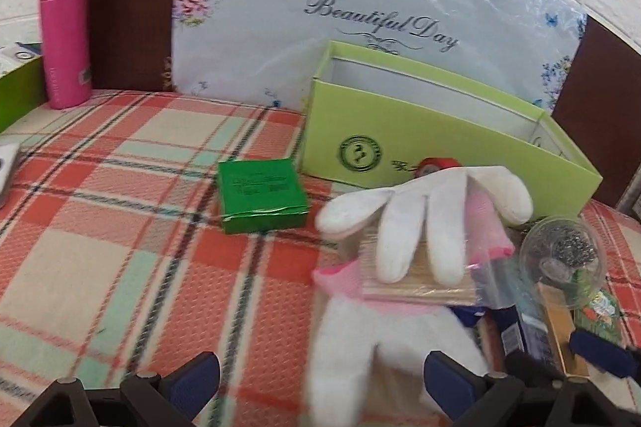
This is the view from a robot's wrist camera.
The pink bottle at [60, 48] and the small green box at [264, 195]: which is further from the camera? I'd go with the pink bottle.
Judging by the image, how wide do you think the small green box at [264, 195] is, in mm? Around 60 millimeters, I'd say.
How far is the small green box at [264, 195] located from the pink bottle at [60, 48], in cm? Roughly 35.1 centimeters.
